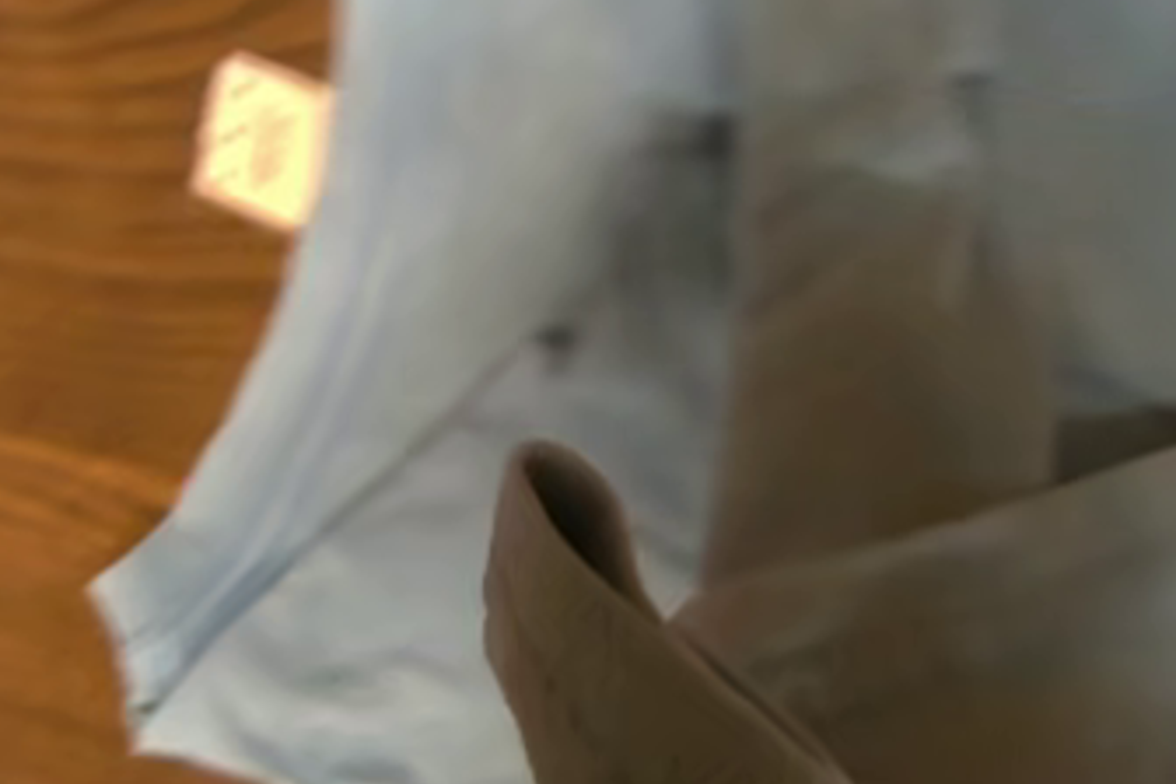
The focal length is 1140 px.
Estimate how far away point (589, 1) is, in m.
0.19
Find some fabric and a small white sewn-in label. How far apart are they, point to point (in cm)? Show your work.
Fabric: pixel (1093, 250), depth ≈ 17.8 cm
Small white sewn-in label: pixel (260, 145), depth ≈ 21.2 cm
Gap across the image ≈ 14.5 cm
Depth gap = 21.2 − 17.8 = 3.4 cm
Straight-line distance = √(gap across the image² + depth gap²) = √(14.5² + 3.4²) = 14.9 cm
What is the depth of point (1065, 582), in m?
0.19
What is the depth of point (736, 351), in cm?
20.0
